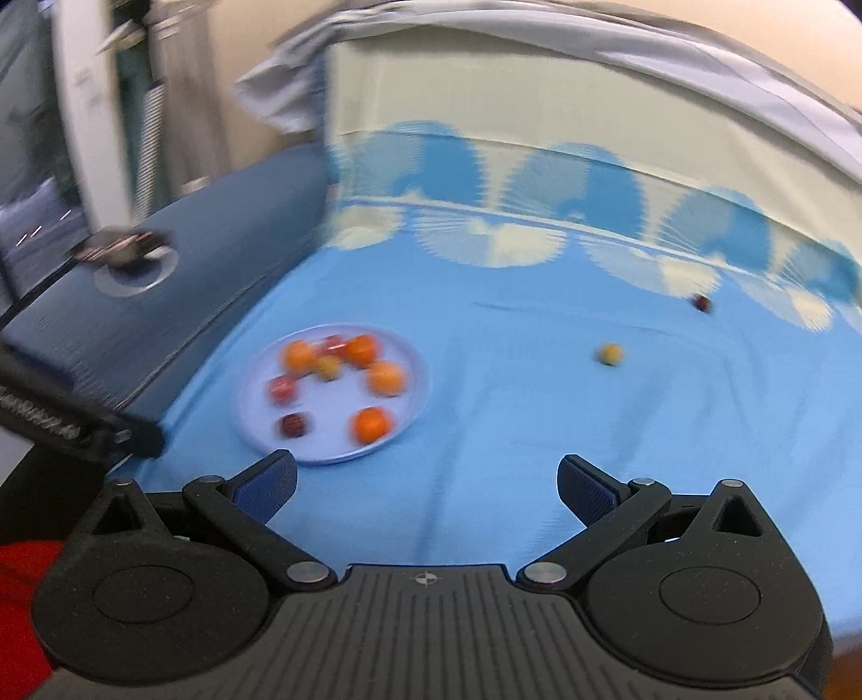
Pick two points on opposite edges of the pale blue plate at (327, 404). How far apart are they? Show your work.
Physical size ≈ 19.8 cm
Edge pixels: (235, 413), (428, 372)
Size in the image = √((428 - 235)² + (413 - 372)²) = 197 px
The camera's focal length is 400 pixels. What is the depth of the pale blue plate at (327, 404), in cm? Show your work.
Distance = focal length · physical size / size in the image = 400 · 19.8 / 197 = 40.2 cm
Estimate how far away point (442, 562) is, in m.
0.272
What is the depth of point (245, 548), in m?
0.062
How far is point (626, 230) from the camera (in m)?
0.653
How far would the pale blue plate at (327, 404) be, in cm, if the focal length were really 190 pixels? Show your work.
Distance = focal length · physical size / size in the image = 190 · 19.8 / 197 = 19.1 cm
